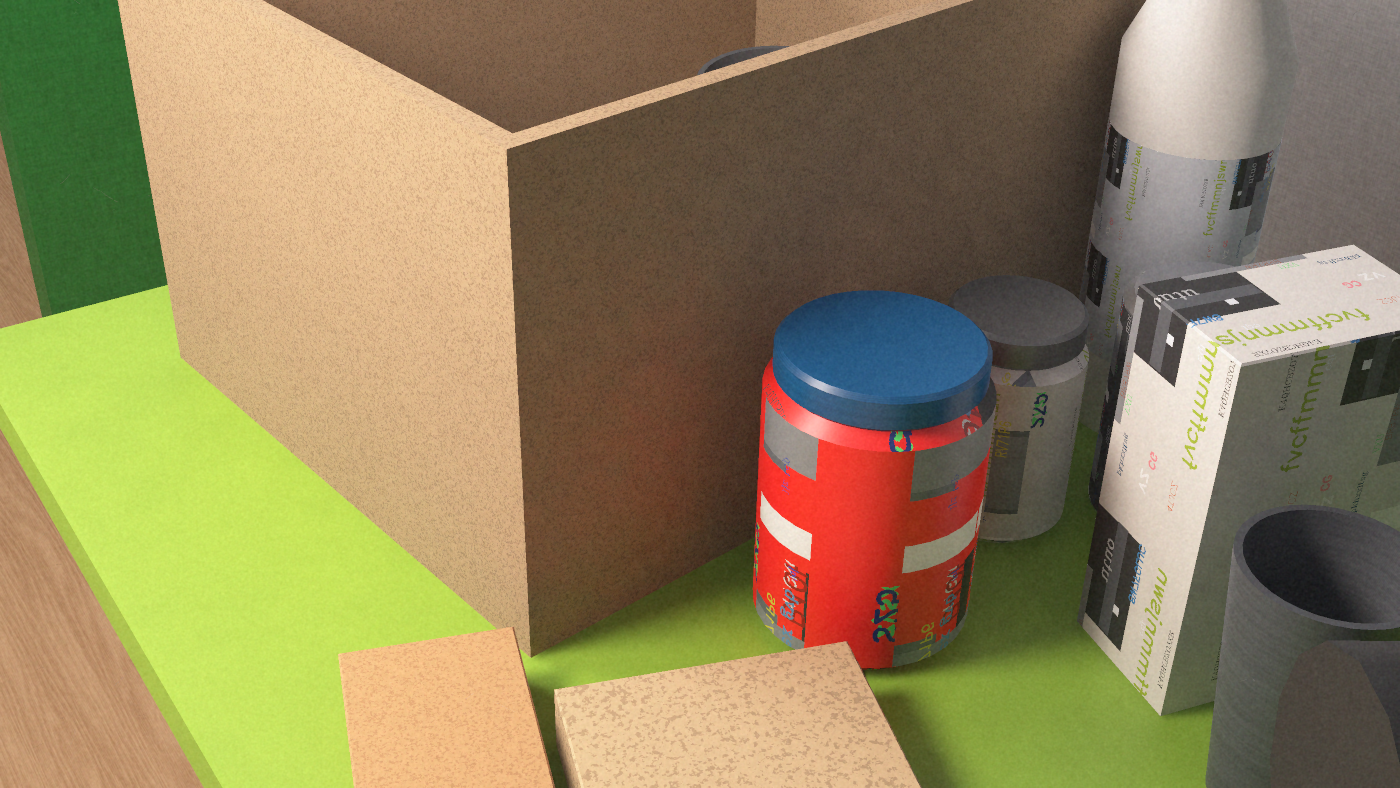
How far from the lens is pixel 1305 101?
106.2cm

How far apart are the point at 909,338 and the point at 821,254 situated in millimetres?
71

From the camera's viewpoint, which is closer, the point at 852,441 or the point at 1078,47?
the point at 852,441

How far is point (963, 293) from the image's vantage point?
70.0 cm

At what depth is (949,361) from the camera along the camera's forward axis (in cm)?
60.7

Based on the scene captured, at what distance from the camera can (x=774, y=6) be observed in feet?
3.26

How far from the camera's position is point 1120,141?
0.73m

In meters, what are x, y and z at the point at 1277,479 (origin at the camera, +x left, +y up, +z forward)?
(-0.206, -0.030, 0.588)

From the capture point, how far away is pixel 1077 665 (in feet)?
2.17

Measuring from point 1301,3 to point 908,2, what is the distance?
0.30 m

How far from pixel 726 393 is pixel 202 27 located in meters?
0.27

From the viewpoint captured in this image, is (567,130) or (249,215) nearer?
(567,130)

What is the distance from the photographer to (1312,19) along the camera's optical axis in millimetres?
1040

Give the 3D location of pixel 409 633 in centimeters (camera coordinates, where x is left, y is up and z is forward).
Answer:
(11.8, -9.7, 66.9)

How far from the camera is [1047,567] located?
713 mm

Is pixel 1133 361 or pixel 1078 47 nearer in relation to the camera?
pixel 1133 361

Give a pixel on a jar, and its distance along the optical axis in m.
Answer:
[1028, 398], 0.679 m

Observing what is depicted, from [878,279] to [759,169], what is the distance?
0.342 feet
